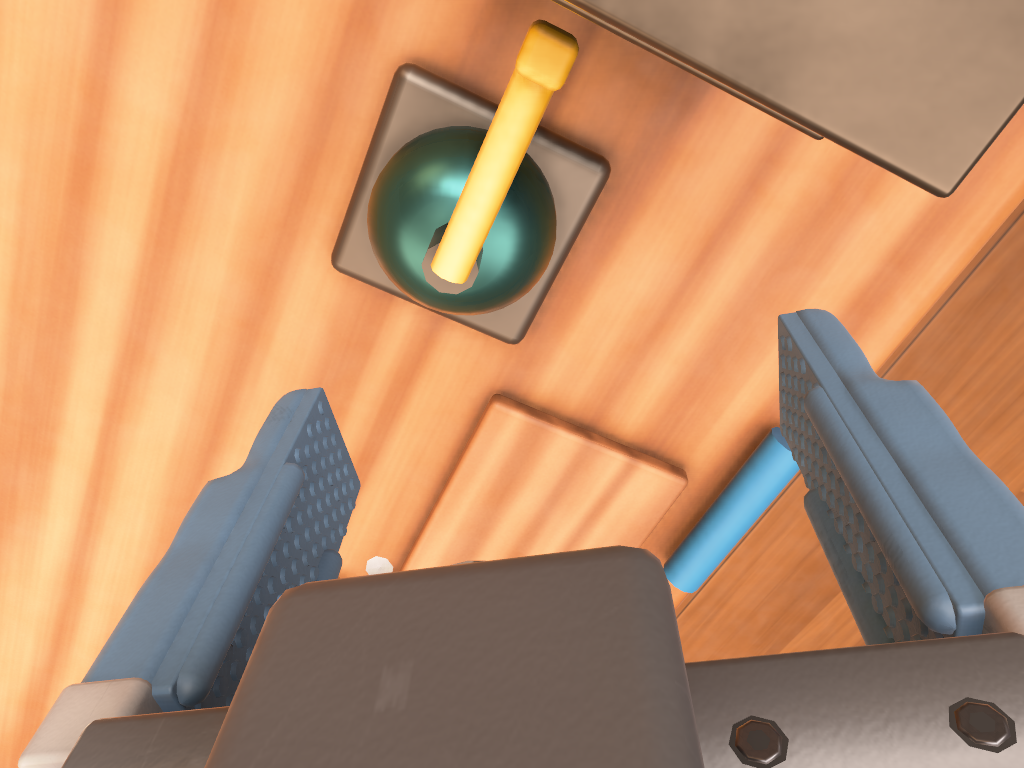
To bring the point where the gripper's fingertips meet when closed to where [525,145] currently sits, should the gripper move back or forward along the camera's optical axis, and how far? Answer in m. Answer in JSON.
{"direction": "forward", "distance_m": 0.111}

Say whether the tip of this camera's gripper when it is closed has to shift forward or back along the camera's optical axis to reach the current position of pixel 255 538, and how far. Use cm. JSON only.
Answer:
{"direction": "back", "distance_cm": 4.0}

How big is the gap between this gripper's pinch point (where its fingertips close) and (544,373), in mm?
259

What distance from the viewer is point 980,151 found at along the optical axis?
137 mm

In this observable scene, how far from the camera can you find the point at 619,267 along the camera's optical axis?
38.2 centimetres

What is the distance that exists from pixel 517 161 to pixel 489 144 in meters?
0.012

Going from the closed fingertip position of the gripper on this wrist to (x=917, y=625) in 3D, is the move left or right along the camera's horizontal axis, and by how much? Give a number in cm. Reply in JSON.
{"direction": "right", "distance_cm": 4.2}

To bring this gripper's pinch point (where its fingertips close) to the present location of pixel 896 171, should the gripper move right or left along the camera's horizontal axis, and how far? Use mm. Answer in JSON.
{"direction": "right", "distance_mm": 65}

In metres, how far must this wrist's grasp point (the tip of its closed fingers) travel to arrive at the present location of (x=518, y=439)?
0.268

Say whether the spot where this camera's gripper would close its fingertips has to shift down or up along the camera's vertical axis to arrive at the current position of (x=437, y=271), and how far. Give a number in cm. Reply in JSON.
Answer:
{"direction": "up", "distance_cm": 5.0}

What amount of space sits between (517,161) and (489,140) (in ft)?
0.042

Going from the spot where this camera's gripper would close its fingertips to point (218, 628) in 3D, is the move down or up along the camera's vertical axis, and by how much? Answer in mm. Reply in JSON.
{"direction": "down", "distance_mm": 29}

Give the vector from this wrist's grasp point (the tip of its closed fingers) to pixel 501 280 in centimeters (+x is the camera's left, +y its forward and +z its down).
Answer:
(1.3, 17.9, -5.2)

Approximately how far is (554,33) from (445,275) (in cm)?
9.8

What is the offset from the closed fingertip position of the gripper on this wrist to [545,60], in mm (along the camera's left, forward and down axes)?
(-2, 84, -112)

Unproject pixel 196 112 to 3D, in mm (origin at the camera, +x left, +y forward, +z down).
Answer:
(151, 350, -130)

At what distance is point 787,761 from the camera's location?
6.0 centimetres

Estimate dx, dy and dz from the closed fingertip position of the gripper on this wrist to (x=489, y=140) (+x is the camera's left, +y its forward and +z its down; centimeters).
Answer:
(1.7, 11.1, -9.4)

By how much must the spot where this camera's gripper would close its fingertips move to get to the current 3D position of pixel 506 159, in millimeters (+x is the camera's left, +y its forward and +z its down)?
(11, 111, -87)

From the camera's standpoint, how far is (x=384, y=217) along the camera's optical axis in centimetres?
32.8
